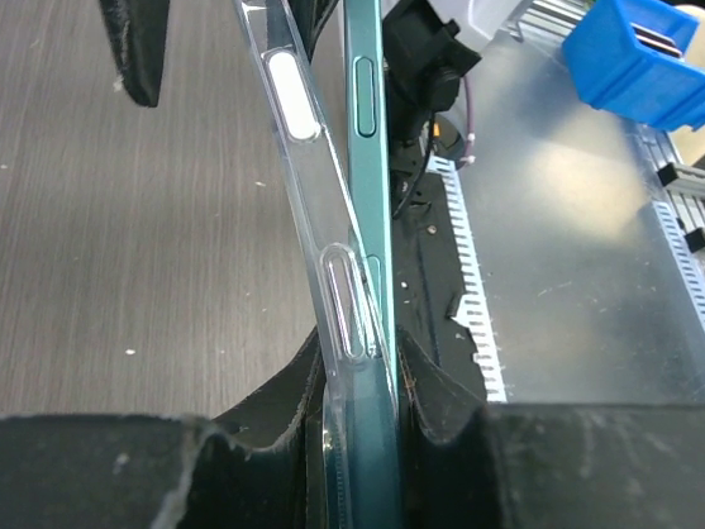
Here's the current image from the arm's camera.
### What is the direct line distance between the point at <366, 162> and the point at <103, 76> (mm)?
447 millimetres

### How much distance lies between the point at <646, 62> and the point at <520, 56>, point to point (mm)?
171 millimetres

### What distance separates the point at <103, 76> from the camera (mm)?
450 millimetres

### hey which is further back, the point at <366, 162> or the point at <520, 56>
the point at <520, 56>

